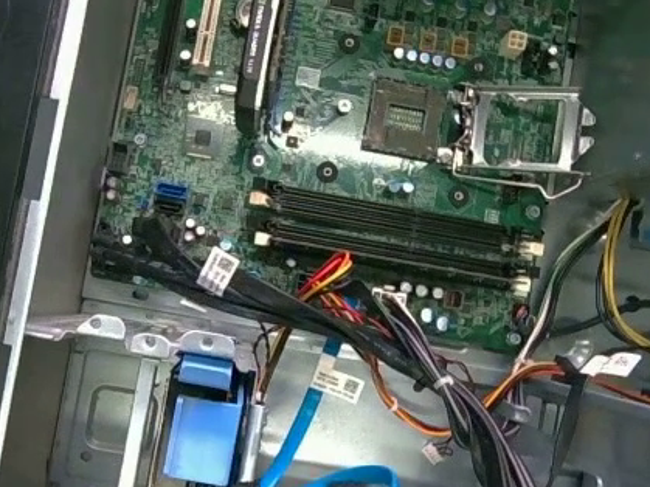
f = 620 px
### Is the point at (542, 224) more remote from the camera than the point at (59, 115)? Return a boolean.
True

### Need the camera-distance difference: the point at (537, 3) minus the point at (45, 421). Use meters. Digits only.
0.074

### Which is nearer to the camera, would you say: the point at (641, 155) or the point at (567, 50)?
point at (641, 155)

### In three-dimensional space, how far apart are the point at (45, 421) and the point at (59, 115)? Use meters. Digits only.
0.186

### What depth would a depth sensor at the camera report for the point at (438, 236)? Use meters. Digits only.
0.348

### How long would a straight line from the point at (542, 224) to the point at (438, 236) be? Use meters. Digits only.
0.068

